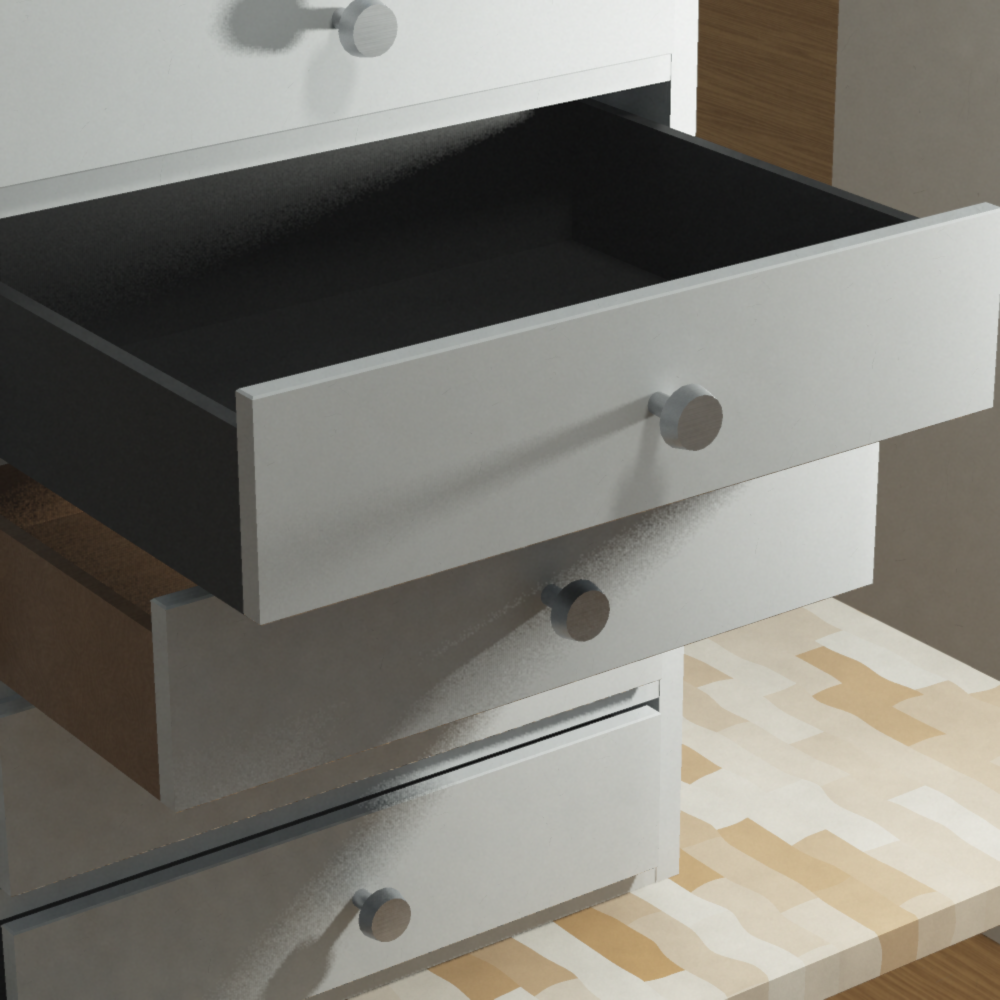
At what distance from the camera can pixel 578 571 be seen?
142.8 cm

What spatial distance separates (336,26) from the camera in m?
1.449

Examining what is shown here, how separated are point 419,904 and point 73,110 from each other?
1.591 ft

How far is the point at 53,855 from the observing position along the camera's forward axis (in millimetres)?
1505

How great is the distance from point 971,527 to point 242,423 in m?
1.999

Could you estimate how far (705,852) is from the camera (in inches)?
71.04

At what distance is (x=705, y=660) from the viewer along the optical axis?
79.99 inches

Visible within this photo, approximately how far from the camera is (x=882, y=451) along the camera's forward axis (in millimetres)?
3212

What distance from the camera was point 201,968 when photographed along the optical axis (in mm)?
1582

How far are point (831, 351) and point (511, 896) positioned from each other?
0.441m

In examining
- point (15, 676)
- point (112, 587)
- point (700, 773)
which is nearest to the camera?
point (15, 676)

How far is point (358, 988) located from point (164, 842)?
0.175 m

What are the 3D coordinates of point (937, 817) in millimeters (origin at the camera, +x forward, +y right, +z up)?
(1841, 251, -182)

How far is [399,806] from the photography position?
5.334 ft

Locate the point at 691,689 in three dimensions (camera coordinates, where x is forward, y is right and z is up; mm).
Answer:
(1994, 119, -118)

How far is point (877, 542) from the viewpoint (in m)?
3.251

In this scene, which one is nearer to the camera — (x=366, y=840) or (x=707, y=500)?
(x=707, y=500)

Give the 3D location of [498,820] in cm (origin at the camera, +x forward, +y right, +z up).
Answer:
(167.0, -0.1, -16.7)

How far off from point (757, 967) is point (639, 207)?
406 mm

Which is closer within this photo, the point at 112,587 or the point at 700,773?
the point at 112,587

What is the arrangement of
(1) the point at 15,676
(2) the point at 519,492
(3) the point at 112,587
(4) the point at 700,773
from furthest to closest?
1. (4) the point at 700,773
2. (3) the point at 112,587
3. (1) the point at 15,676
4. (2) the point at 519,492

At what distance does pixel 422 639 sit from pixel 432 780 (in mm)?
273

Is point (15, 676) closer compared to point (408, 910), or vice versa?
point (15, 676)
